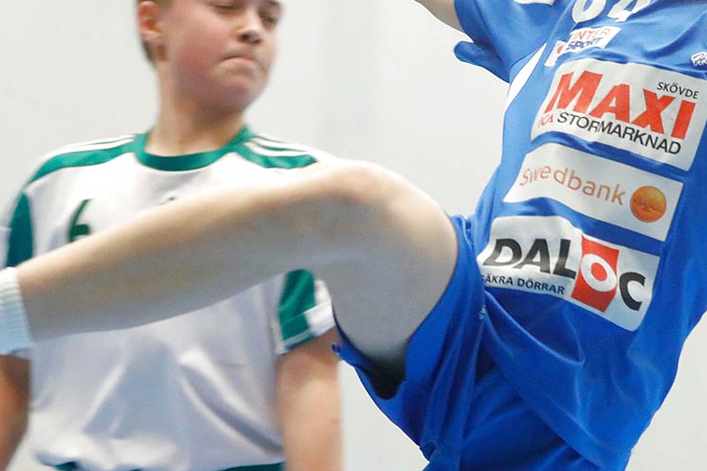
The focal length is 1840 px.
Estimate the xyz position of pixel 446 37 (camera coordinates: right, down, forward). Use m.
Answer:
(0.65, -1.39, 12.94)

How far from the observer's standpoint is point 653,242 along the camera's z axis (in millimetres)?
2628

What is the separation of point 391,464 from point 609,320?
927 cm

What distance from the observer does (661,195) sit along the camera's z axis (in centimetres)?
265

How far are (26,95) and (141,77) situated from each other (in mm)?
880

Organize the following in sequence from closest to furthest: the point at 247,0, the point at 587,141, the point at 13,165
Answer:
the point at 587,141 < the point at 247,0 < the point at 13,165

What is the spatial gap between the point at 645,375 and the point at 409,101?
990 cm

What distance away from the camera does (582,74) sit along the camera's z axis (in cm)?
278

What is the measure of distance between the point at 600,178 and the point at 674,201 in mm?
115

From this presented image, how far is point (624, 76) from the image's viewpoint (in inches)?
108

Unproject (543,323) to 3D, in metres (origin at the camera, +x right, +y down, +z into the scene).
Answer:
(0.27, 0.12, 2.58)

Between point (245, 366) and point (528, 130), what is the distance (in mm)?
629

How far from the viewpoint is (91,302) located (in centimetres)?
230

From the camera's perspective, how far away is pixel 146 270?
2.27 metres

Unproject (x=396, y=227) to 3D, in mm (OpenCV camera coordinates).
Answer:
(54, -11, 2316)

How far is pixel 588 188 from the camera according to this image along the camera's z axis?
2.66 meters

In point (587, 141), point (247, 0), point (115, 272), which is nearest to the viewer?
point (115, 272)

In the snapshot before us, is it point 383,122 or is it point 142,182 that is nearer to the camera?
point 142,182

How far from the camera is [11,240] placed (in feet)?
10.5

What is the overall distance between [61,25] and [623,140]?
325 inches

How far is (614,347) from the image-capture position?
2.60 m

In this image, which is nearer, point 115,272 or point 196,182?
point 115,272

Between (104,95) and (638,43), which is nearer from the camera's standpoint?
(638,43)
